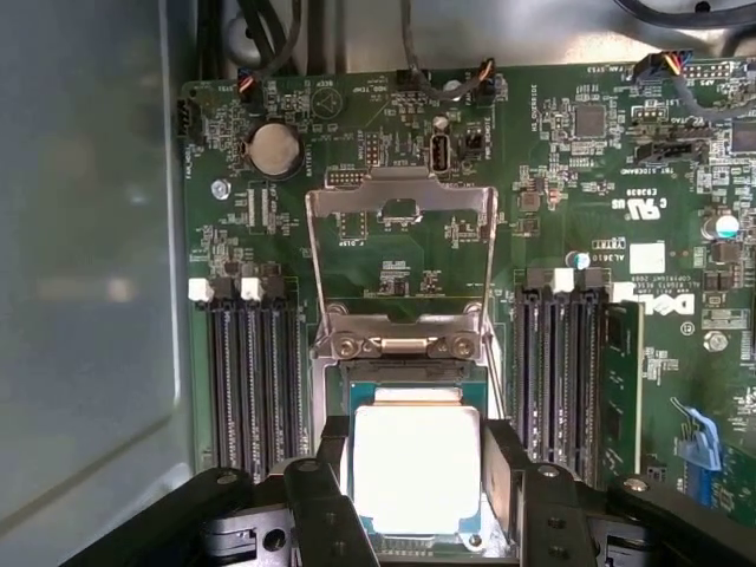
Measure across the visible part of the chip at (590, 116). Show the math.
Actual span ≈ 1.2 cm
Endpoints: (590, 105), (590, 136)
Span in pixels = 136 − 105 = 31 px
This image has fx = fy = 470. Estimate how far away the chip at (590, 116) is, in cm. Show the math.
Distance = focal length × actual span ÷ span in pixels = 470 × 1.2 ÷ 31 = 18.2 cm
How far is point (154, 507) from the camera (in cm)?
9.3
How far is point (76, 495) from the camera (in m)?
0.13
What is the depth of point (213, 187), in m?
0.19
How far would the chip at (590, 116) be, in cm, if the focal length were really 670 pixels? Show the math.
Distance = focal length × actual span ÷ span in pixels = 670 × 1.2 ÷ 31 = 25.9 cm
